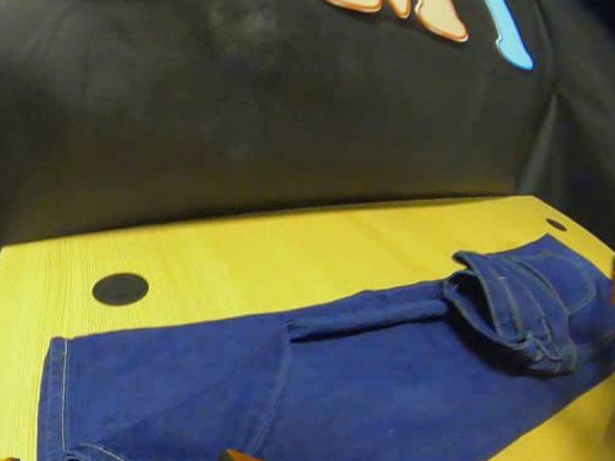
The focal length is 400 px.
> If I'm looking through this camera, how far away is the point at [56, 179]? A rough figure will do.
It's 37 centimeters away.
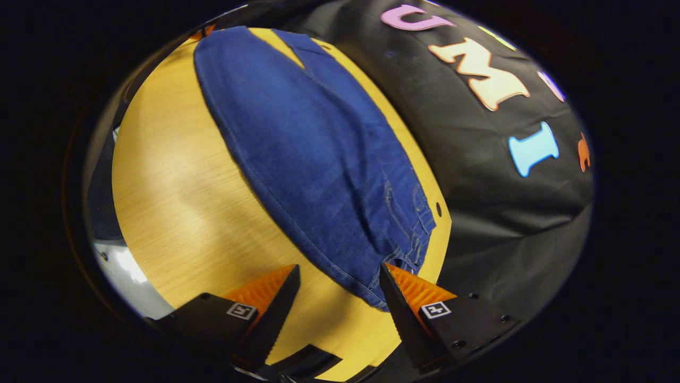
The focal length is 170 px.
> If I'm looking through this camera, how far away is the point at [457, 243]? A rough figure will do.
It's 72 centimeters away.
